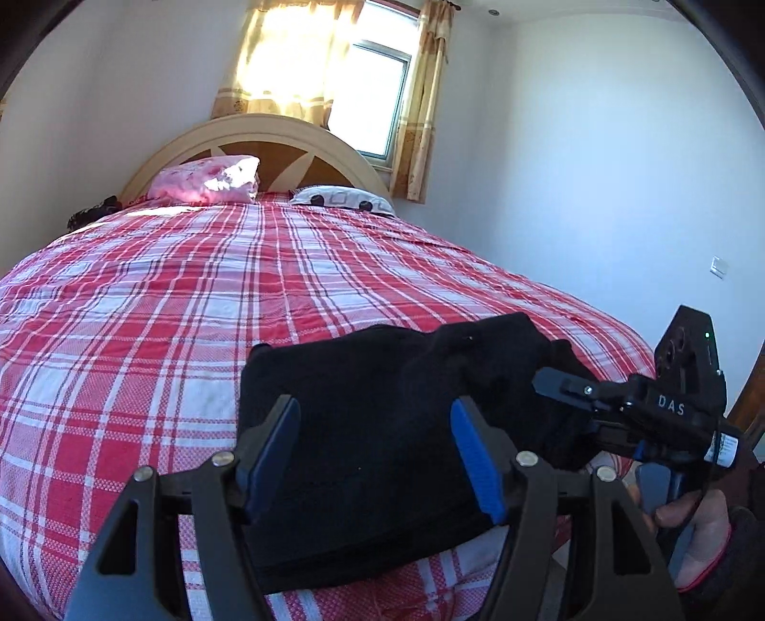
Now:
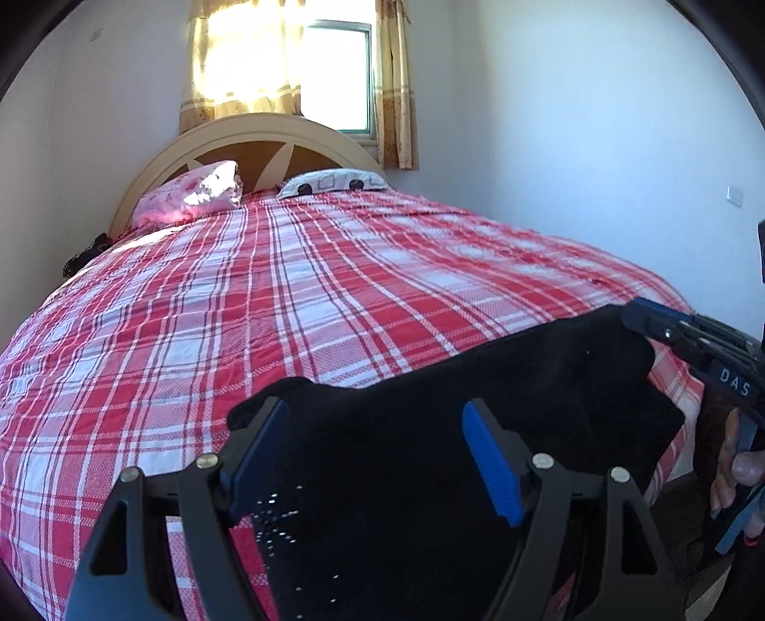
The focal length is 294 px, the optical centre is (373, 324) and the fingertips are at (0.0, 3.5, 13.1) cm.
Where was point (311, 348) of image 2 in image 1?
[350, 322]
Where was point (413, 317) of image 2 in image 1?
[432, 315]
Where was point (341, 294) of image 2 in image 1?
[367, 291]
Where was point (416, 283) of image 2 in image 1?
[429, 294]
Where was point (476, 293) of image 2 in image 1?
[478, 308]
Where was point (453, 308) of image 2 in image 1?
[462, 314]
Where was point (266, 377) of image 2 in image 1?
[312, 337]
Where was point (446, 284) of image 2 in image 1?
[454, 299]
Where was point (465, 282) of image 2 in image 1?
[468, 300]
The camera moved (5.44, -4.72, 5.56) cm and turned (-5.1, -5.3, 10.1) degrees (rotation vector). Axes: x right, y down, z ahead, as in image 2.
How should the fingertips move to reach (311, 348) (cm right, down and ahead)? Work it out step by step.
Same point in image 1: (350, 322)
Lens distortion: small
With the camera's turn undone = (350, 322) rotated by (5.1, 5.3, -10.1) degrees = (375, 298)
Shift in x = 375 − 311 = 64 px
Pixels from centre = 375 − 373 = 2 px
Depth = (focal length × move right − pixels from centre × move ahead) ÷ shift = (294 × 5.44 − 2 × 5.56) ÷ 64 = (1599.36 − 11.12) ÷ 64 = 1588.24 ÷ 64 = 24.8 cm
Right of the camera ≈ -5.4 cm
Down from the camera ≈ 2.1 cm
From the fingertips = (right, down, depth) − fingertips = (-5.4, 2.1, 24.8) − (0.0, 3.5, 13.1) = (-5.4, -1.4, 11.7) cm
Would the fingertips close on that exact spot? no
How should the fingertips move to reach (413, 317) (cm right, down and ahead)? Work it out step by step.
Same point in image 1: (432, 315)
Lens distortion: small
With the camera's turn undone = (432, 315) rotated by (5.1, 5.3, -10.1) degrees = (456, 275)
Shift in x = 456 − 413 = 43 px
Pixels from centre = 456 − 373 = 83 px
Depth = (focal length × move right − pixels from centre × move ahead) ÷ shift = (294 × 5.44 − 83 × 5.56) ÷ 43 = (1599.36 − 461.48) ÷ 43 = 1137.88 ÷ 43 = 26.5 cm
Right of the camera = (x − centre x) × depth ÷ focal length = (413 − 373) × 26.5 ÷ 294 = 3.6 cm
Down from the camera = (y − centre y) × depth ÷ focal length = (317 − 324) × 26.5 ÷ 294 = -0.6 cm
From the fingertips = (right, down, depth) − fingertips = (3.6, -0.6, 26.5) − (0.0, 3.5, 13.1) = (3.6, -4.1, 13.4) cm
Would the fingertips close on that exact spot? no
